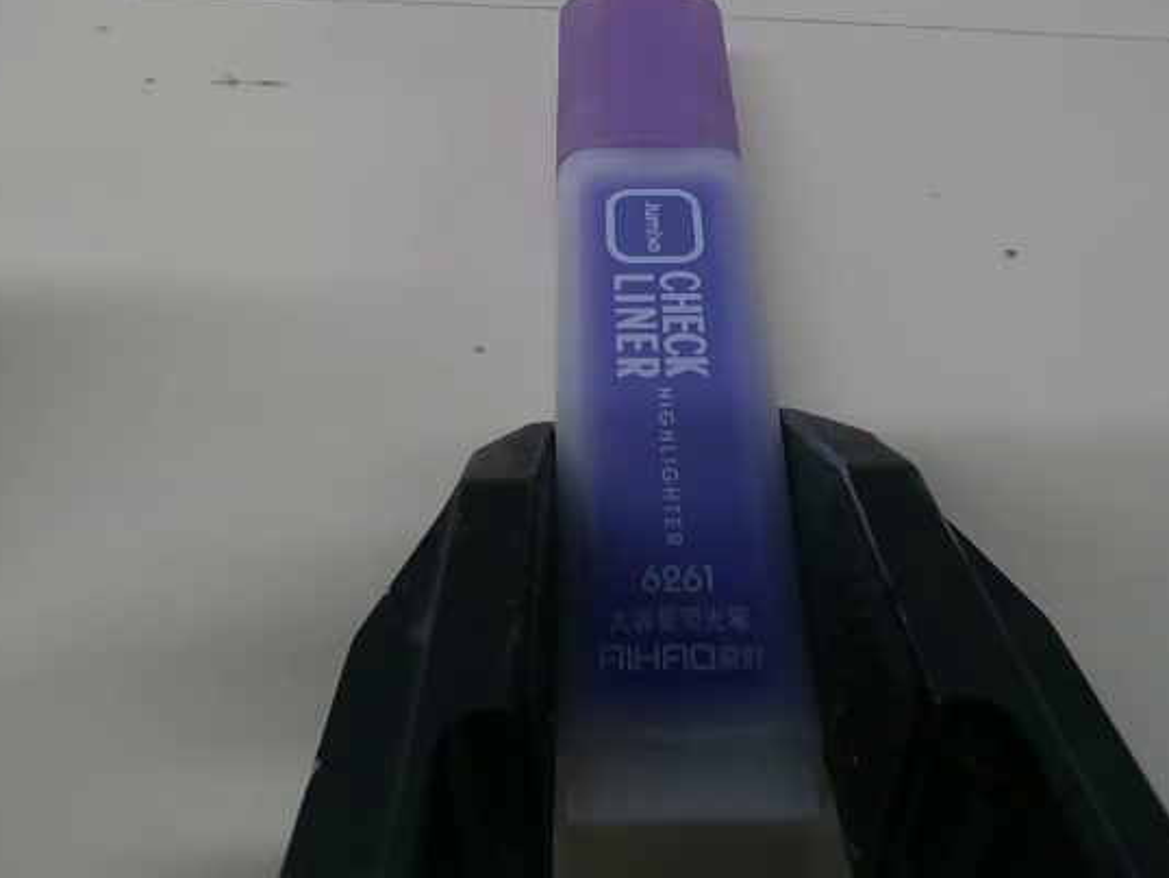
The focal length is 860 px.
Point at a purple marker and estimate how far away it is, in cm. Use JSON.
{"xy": [687, 716], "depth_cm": 7.8}
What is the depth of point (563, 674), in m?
0.078
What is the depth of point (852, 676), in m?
0.069
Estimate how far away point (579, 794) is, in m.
0.077
